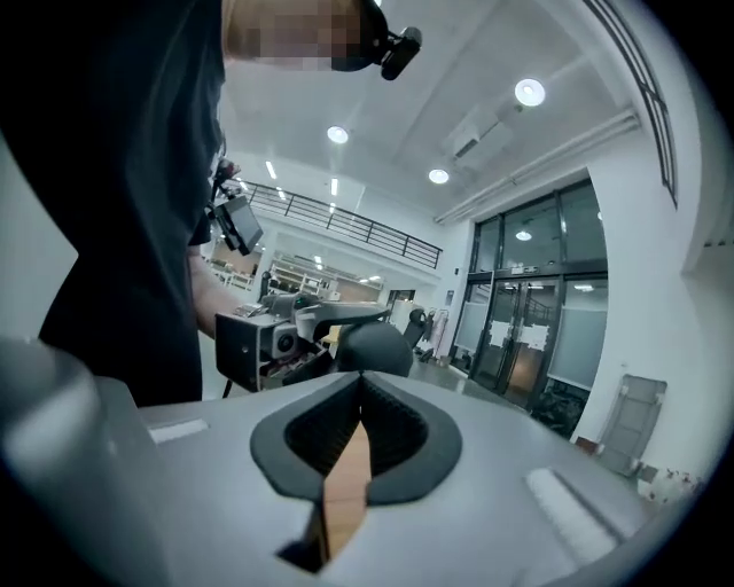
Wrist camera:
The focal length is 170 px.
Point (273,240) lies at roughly 4.009 m from the camera.
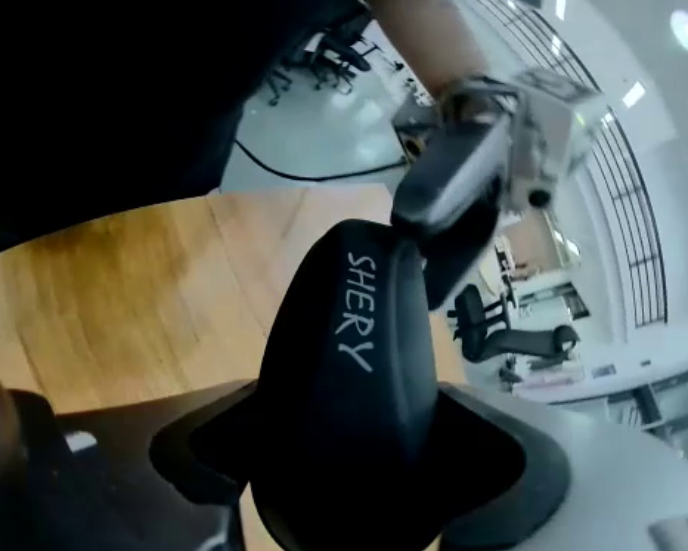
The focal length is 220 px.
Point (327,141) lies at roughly 1.901 m from the camera.
